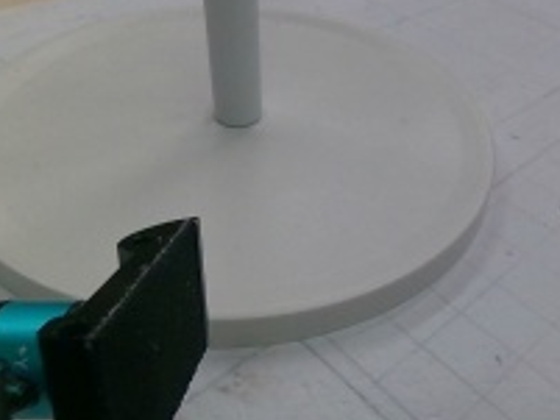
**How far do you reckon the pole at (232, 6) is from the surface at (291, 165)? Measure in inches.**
approx 2.4 inches

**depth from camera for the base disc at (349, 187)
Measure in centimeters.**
About 22.1 centimeters from the camera.

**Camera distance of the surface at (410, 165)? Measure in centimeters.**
The depth is 23.2 centimeters.

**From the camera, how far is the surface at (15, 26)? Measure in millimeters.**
It's 334 millimeters away.

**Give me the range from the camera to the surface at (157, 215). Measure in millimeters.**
Depth: 207 millimeters.

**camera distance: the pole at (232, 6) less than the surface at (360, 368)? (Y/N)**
N.

